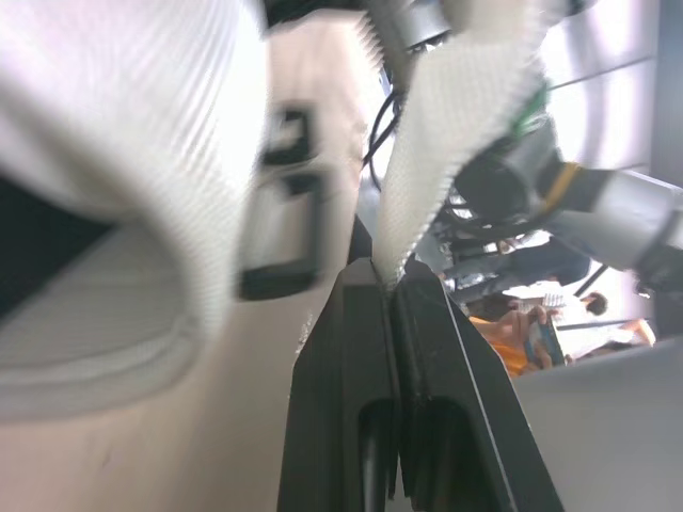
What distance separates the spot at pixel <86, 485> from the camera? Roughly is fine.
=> Maybe 4 inches.
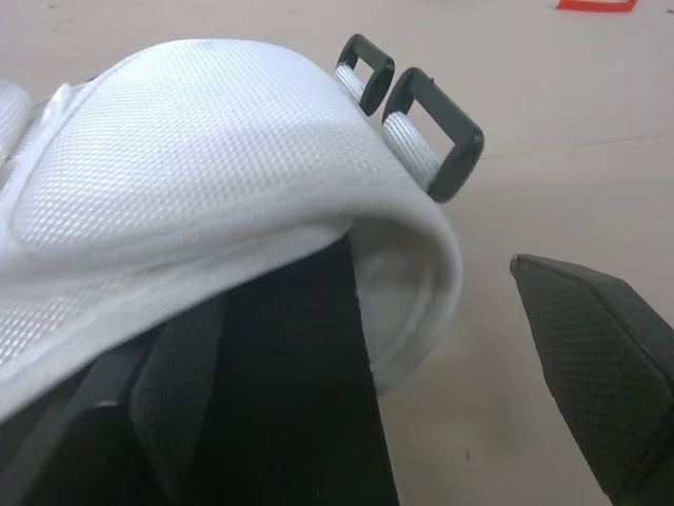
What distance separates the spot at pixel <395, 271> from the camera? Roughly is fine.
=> Maybe 4 inches.
